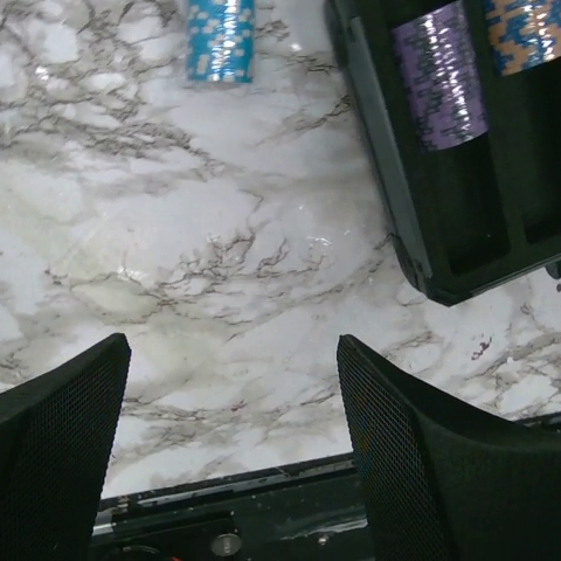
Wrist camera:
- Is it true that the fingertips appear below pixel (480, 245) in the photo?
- Yes
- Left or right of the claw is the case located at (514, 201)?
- Right
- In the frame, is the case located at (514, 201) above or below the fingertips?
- Above
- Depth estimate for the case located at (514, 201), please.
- About 28.0 cm
